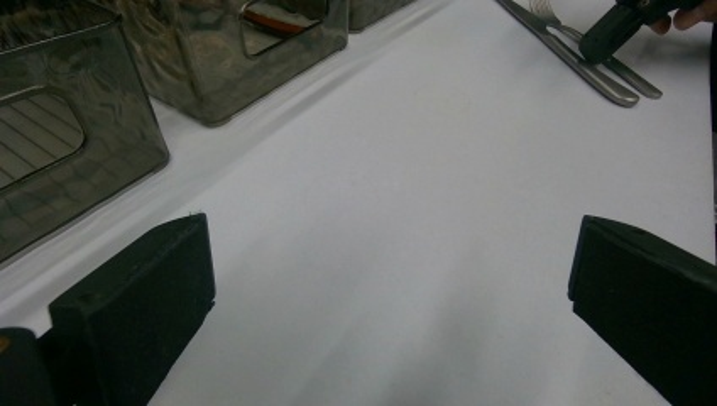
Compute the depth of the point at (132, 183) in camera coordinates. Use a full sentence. The estimated depth of the point at (132, 183) from the camera is 7.5 inches.
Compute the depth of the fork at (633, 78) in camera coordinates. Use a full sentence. The estimated depth of the fork at (633, 78) from the camera is 11.2 inches.
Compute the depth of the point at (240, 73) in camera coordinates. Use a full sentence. The estimated depth of the point at (240, 73) from the camera is 8.7 inches.
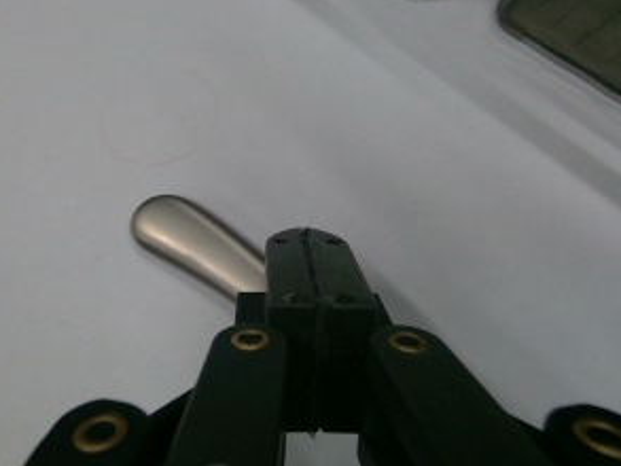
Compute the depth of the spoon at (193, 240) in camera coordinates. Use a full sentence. The estimated depth of the spoon at (193, 240) from the camera is 5.0 inches.
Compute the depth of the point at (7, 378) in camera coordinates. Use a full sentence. The estimated depth of the point at (7, 378) from the camera is 4.4 inches.
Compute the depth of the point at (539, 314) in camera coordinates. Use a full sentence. The estimated depth of the point at (539, 314) from the camera is 4.7 inches.
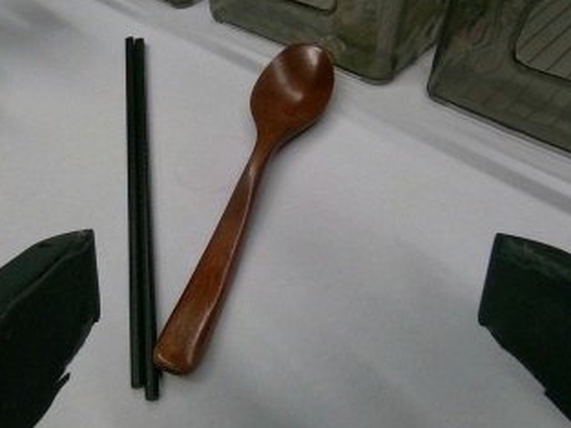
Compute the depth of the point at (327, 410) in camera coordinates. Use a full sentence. The estimated depth of the point at (327, 410) from the camera is 4.8 inches.
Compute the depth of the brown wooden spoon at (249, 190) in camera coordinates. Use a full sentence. The estimated depth of the brown wooden spoon at (249, 190) from the camera is 6.6 inches.
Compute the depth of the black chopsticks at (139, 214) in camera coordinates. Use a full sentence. The estimated depth of the black chopsticks at (139, 214) from the camera is 6.7 inches.
